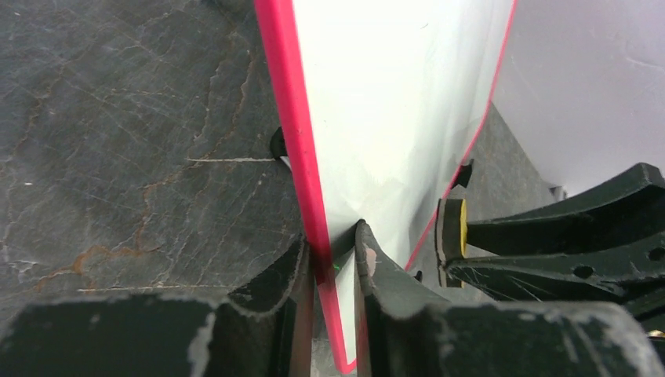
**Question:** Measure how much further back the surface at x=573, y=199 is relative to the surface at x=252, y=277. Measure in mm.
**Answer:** 129

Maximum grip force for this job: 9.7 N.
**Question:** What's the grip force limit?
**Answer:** The grip force limit is 9.7 N.

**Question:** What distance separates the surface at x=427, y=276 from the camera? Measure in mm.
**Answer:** 322

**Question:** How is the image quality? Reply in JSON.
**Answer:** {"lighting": "adequate, with a bright white panel", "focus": "somewhat soft, near gripper blurry"}

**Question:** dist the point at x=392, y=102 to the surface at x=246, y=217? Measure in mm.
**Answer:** 137

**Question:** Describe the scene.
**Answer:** A dark gripper at the bottom of the view is closed on the edge of a white, panel-like object with pinkish-red edging. Another black gripper-like device with a yellow patch reaches in from the right. Behind them is a dark grey surface with rusty-brown veins, and a pale surface fills the upper right corner.

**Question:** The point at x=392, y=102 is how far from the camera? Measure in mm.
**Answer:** 130

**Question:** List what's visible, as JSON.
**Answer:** ["white panel-like object with pinkish-red edging", "dark gripper fingers at the bottom", "black gripper-like device with a yellow patch", "dark veined surface", "pale surface in the upper right"]

